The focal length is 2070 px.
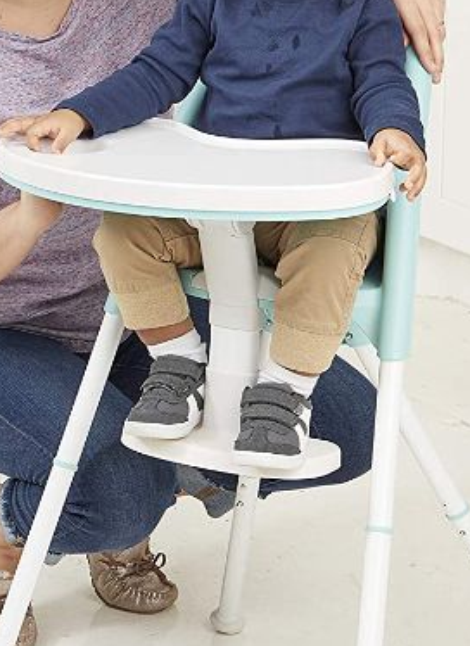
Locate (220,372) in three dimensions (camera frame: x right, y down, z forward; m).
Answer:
(-0.01, 0.05, 1.97)

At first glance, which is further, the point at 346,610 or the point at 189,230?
the point at 346,610

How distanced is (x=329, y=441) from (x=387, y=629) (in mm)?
328

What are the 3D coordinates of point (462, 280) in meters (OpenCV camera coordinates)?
(0.39, -0.07, 3.52)

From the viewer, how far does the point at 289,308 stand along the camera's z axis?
190 cm

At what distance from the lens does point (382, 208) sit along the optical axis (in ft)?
6.59

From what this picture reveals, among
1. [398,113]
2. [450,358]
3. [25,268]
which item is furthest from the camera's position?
[450,358]

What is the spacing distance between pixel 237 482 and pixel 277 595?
0.24 meters

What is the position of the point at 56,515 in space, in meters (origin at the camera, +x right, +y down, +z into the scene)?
(-0.17, 0.19, 2.02)

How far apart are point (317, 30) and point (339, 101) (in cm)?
7

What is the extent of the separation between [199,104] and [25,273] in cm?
35

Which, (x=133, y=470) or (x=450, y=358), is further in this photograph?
(x=450, y=358)

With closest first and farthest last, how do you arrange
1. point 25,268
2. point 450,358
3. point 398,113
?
point 398,113 < point 25,268 < point 450,358

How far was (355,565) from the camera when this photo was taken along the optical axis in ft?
8.54

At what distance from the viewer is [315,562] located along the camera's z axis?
103 inches

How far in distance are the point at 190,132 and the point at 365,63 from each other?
18 cm

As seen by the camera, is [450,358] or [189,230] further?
[450,358]

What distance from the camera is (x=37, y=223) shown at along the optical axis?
1.96 metres

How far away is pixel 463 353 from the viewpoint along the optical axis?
3.32 m

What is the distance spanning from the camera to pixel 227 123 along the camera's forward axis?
200cm

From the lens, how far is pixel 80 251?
7.57ft

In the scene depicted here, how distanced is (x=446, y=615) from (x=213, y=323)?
656 millimetres

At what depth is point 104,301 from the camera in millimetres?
2343
